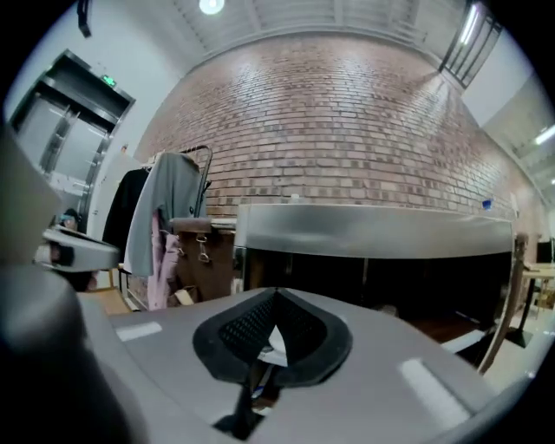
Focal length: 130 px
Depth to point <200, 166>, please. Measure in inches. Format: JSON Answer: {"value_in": 36}
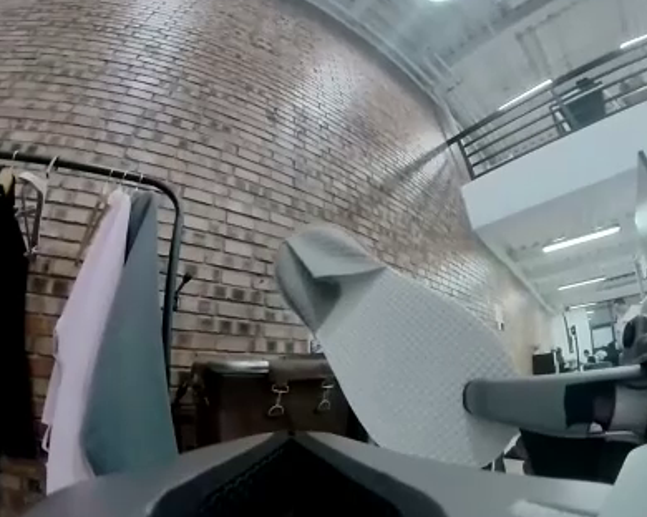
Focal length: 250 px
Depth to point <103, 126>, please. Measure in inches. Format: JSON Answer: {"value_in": 29}
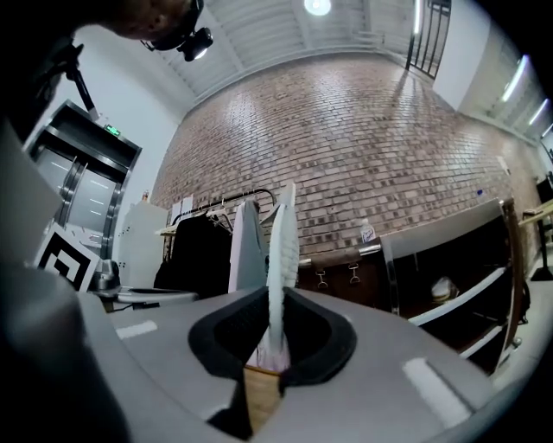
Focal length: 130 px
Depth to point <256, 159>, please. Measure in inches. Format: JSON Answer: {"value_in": 47}
